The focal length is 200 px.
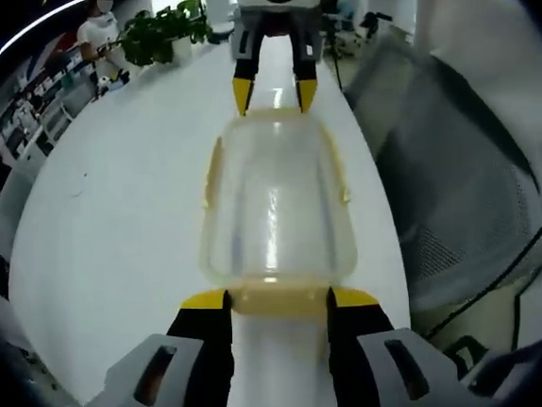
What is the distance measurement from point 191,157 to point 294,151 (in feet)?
0.569

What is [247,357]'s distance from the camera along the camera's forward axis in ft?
0.525

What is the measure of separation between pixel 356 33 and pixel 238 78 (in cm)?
501.7

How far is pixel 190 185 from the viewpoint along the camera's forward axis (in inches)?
10.76

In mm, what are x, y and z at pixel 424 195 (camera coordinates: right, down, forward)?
(202, -9, 208)

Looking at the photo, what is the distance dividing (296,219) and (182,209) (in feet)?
0.510

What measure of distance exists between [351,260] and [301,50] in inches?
9.25

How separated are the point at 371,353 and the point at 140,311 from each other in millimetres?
255

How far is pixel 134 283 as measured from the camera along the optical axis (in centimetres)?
20.2

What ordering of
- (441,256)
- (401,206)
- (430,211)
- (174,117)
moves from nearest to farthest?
(441,256), (430,211), (401,206), (174,117)

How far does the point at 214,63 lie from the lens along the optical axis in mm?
535

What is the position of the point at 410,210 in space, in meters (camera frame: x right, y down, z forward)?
(0.191, 0.011, 0.228)

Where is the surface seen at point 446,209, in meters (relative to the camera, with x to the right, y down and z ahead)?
(0.205, 0.009, 0.168)

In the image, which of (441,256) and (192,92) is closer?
(441,256)

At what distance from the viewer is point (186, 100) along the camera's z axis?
40.9 cm

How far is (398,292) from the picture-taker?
0.581 ft

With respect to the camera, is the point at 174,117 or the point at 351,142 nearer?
the point at 351,142

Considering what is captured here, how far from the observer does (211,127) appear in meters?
0.337

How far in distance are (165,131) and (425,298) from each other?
0.506 metres

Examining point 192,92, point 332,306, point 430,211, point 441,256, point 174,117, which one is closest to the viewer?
point 332,306

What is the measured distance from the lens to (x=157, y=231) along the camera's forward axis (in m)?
0.239

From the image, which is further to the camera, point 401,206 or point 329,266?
point 401,206

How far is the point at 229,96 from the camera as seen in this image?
0.393m
